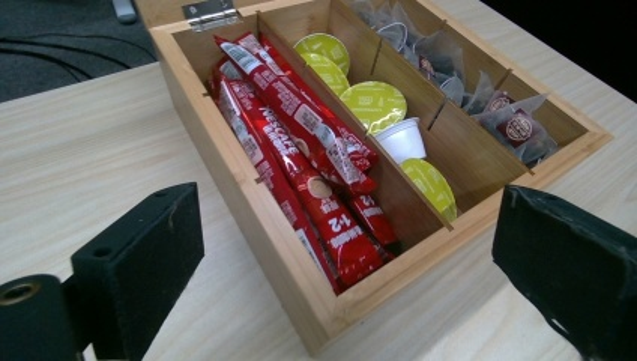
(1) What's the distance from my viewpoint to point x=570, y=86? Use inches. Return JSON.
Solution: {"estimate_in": 14.3}
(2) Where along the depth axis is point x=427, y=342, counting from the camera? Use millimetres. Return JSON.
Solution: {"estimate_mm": 201}
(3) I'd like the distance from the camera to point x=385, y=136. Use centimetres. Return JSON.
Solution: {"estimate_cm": 22.0}
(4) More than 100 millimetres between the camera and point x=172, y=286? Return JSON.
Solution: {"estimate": false}
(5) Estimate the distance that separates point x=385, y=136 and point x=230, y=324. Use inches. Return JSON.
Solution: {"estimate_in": 6.1}
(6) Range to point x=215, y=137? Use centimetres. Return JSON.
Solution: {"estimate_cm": 17.8}
